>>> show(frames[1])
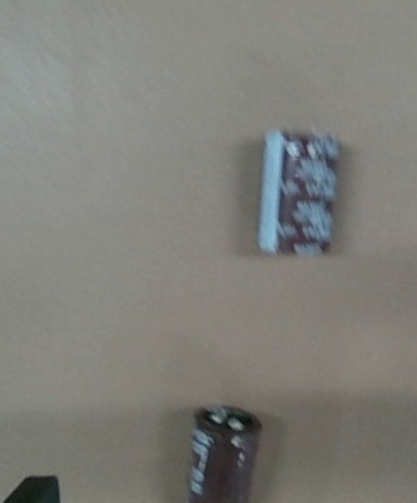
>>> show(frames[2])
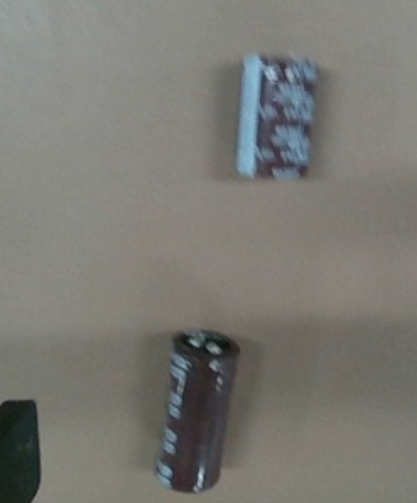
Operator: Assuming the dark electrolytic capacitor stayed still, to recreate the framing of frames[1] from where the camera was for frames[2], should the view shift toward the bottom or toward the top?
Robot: toward the top
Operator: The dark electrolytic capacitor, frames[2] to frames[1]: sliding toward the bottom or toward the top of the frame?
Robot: toward the bottom
